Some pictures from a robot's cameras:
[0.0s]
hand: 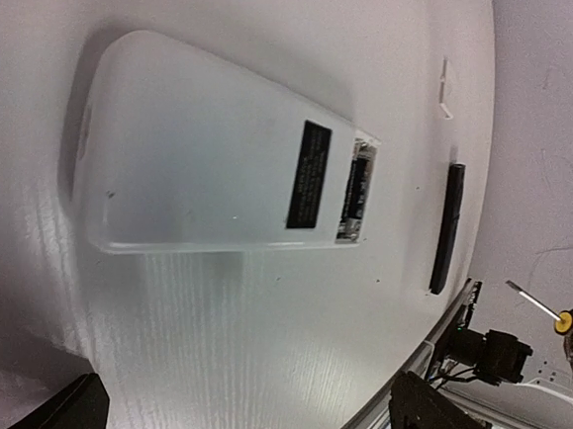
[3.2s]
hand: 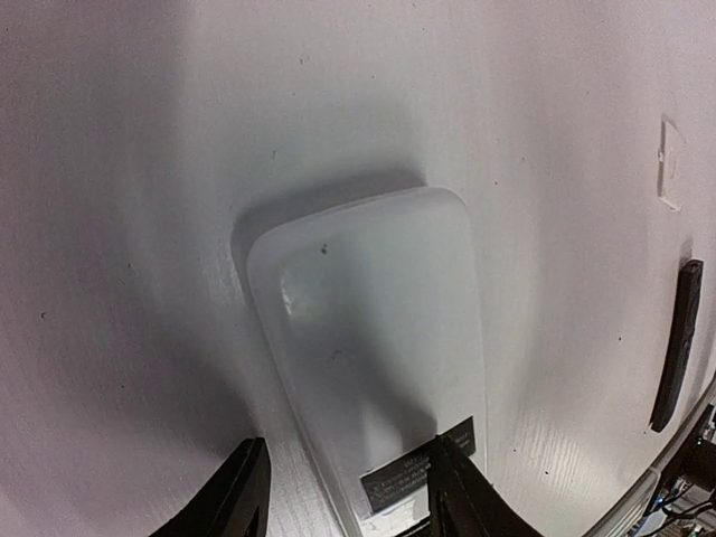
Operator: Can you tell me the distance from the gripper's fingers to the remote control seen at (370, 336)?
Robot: roughly 3.9 cm
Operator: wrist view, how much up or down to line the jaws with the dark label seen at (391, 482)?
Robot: down: 0.7 cm
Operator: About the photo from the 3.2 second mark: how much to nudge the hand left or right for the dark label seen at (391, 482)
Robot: right: 1.3 cm
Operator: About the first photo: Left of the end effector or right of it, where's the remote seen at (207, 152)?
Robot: left
